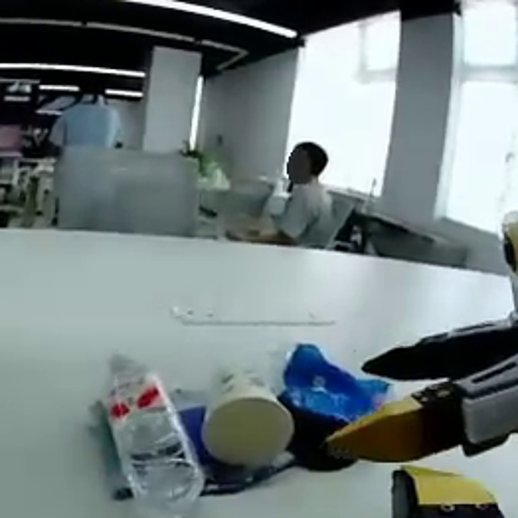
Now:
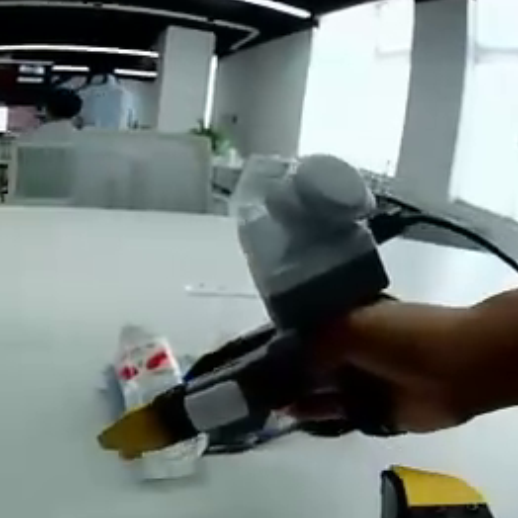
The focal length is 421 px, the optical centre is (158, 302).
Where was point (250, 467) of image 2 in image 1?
[247, 504]
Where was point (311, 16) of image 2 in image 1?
[297, 36]
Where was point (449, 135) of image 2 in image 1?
[435, 153]
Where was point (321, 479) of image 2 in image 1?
[322, 514]
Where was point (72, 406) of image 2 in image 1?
[60, 441]
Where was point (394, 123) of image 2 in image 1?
[380, 142]
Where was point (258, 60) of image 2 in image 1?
[244, 80]
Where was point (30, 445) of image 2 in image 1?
[17, 484]
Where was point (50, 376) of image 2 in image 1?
[36, 409]
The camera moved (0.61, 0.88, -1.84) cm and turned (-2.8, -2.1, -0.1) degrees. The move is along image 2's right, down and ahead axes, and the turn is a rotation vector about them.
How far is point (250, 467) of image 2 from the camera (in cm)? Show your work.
In image 1: (247, 504)
Lens distortion: too large to triangulate
Depth by eye ~ 32.4 cm
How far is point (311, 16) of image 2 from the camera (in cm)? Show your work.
In image 1: (297, 36)
Lens distortion: too large to triangulate
Depth by eye ~ 365.2 cm
